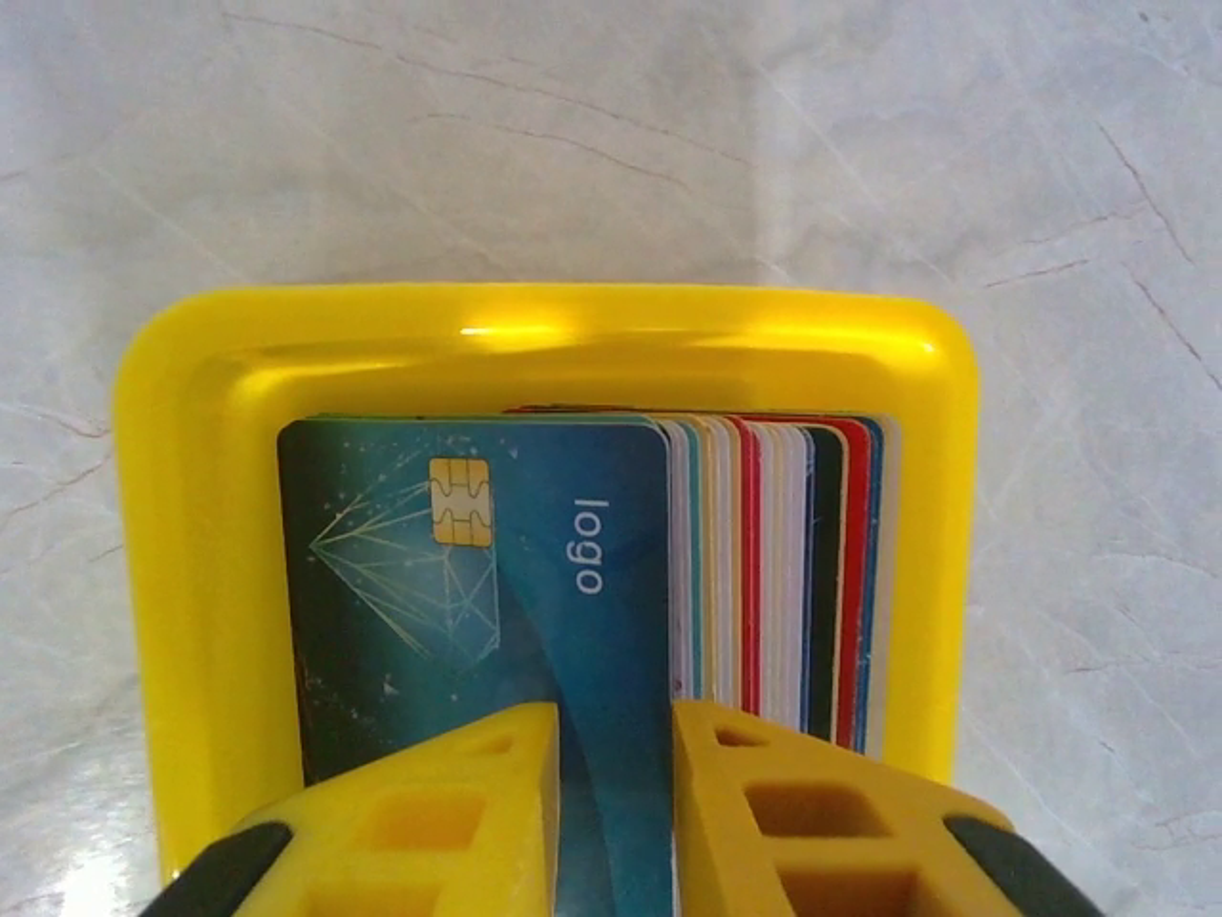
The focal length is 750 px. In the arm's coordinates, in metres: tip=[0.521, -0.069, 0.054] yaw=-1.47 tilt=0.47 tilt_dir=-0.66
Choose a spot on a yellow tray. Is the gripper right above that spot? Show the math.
Yellow tray: at (222, 371)
Going straight down, the gripper lands at: (614, 744)
Offset right in the image ≈ -0.045 m
Offset up in the image ≈ 0.047 m
Image right, in the arm's axes = (cos(yaw), sin(yaw)) = (cos(-1.47), sin(-1.47)) = (0.101, -0.995)
Image up, in the arm's axes = (-sin(yaw), cos(yaw)) = (0.995, 0.101)
Move = offset right * image right + offset up * image up = -0.045 * (0.101, -0.995) + 0.047 * (0.995, 0.101) = (0.042, 0.050) m
Goal = tip + move = (0.521, -0.069) + (0.042, 0.050) = (0.563, -0.019) m
Distance to move = sqrt(0.042^2 + 0.050^2) = 0.065 m
Lined up (within 0.02 m)? 0.065 >= 0.02, so no
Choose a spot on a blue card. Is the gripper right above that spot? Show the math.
Blue card: at (478, 562)
Going straight down, the gripper lands at: (614, 744)
Offset right in the image ≈ -0.015 m
Offset up in the image ≈ 0.023 m
Image right, in the arm's axes = (cos(yaw), sin(yaw)) = (cos(-1.47), sin(-1.47)) = (0.101, -0.995)
Image up, in the arm's axes = (-sin(yaw), cos(yaw)) = (0.995, 0.101)
Move = offset right * image right + offset up * image up = -0.015 * (0.101, -0.995) + 0.023 * (0.995, 0.101) = (0.021, 0.017) m
Goal = tip + move = (0.521, -0.069) + (0.021, 0.017) = (0.542, -0.052) m
Distance to move = sqrt(0.021^2 + 0.017^2) = 0.027 m
Lined up (within 0.02 m)? 0.027 >= 0.02, so no
